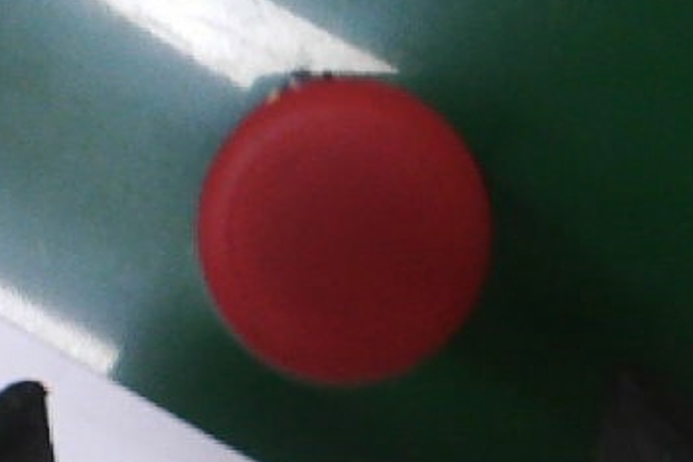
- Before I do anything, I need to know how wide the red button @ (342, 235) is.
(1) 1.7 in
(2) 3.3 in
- 1
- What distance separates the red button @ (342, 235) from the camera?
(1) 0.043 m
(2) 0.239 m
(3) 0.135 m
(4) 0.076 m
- 3
